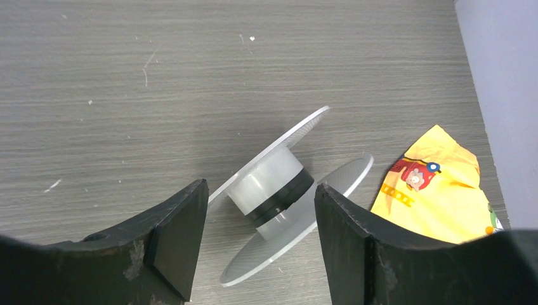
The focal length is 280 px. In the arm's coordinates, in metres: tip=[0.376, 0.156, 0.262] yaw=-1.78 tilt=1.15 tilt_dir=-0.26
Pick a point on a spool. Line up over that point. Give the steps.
Spool: pixel (271, 187)
Spot straight below the gripper: (248, 208)
Gap right in the picture ≈ 0.022 m
Gap up in the picture ≈ 0.019 m
Picture right, in the arm's axes = (cos(yaw), sin(yaw)) = (cos(-1.78), sin(-1.78)) = (-0.208, -0.978)
Picture up, in the arm's axes = (-sin(yaw), cos(yaw)) = (0.978, -0.208)
Move = gap right × picture right + gap up × picture up = 0.022 × (-0.208, -0.978) + 0.019 × (0.978, -0.208) = (0.014, -0.025) m
Goal = tip + move = (0.376, 0.156) + (0.014, -0.025) = (0.390, 0.131) m
Length of the move = √(0.014² + (-0.025)²) = 0.029 m
Lined up already (within 0.02 m)? 0.029 ≥ 0.02, so no
